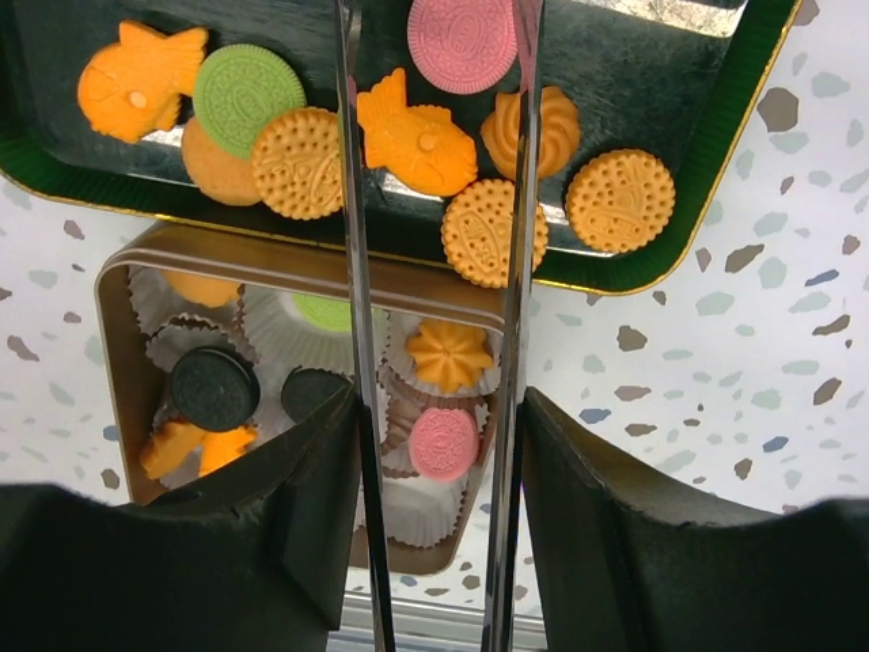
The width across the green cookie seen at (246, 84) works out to 43 mm.
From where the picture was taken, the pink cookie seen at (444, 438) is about 297 mm away.
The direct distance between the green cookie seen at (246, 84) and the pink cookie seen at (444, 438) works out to 195 mm.
